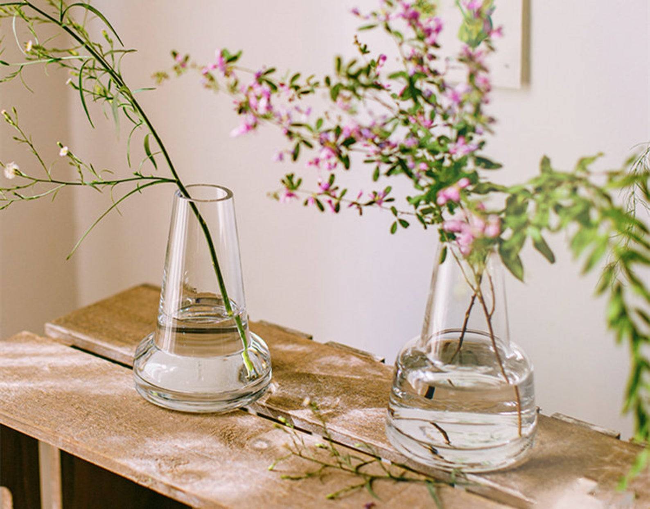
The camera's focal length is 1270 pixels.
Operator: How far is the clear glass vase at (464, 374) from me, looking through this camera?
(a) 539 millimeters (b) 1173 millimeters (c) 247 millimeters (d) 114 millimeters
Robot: b
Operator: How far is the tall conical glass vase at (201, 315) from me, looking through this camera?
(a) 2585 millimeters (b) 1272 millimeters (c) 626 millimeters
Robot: b
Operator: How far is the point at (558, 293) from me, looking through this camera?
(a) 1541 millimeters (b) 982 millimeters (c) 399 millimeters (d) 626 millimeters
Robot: a
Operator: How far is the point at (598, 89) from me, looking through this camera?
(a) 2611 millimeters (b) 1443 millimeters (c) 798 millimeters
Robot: b
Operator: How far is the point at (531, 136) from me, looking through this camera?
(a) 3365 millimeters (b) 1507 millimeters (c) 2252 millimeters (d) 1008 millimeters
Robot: b
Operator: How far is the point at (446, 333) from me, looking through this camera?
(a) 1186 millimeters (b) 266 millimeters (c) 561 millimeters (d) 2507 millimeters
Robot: a
